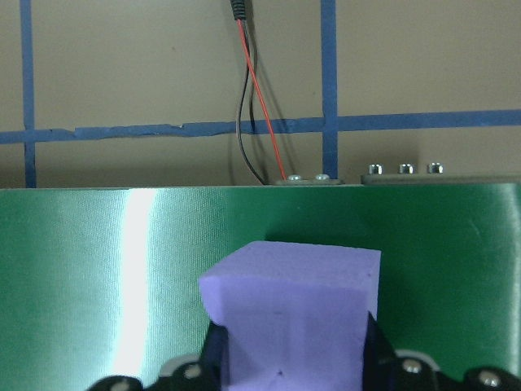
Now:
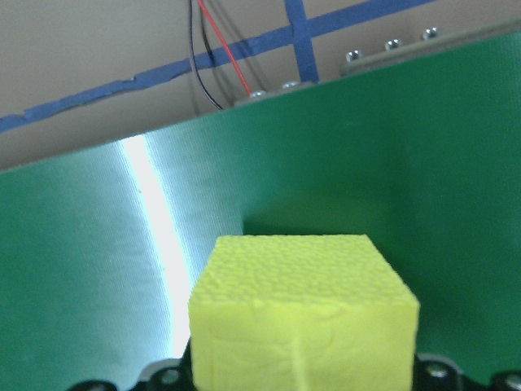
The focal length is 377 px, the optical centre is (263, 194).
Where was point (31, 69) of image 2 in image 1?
[91, 95]
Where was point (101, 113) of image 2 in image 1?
[145, 147]
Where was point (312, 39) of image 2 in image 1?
[338, 132]
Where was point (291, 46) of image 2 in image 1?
[320, 133]
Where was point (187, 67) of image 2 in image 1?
[231, 128]
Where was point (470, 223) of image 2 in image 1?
[439, 314]
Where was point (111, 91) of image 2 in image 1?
[159, 132]
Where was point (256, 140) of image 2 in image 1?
[288, 214]
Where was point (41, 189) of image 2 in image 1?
[94, 210]
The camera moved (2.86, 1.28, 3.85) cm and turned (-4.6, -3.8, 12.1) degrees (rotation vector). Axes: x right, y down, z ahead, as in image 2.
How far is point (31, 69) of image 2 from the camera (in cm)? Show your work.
In image 1: (91, 95)
Lens distortion: small
With the camera's turn undone = (91, 95) rotated by (4.6, 3.8, -12.1) degrees = (97, 101)
Parallax in x = 97 - 31 = 66 px
Pixels from centre = 97 - 263 = -166 px
Depth = (focal length * move right - pixels from centre * move ahead) / parallax = (377 * 2.86 - (-166) * 3.85) / 66 = (1078.22 - (-639.1)) / 66 = 1717.32 / 66 = 26.0 cm
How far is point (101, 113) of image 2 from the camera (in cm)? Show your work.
In image 1: (145, 147)
Lens distortion: small
With the camera's turn undone = (145, 147) rotated by (4.6, 3.8, -12.1) degrees = (160, 140)
Parallax in x = 160 - 101 = 59 px
Pixels from centre = 160 - 263 = -103 px
Depth = (focal length * move right - pixels from centre * move ahead) / parallax = (377 * 2.86 - (-103) * 3.85) / 59 = (1078.22 - (-396.55)) / 59 = 1474.77 / 59 = 25.0 cm
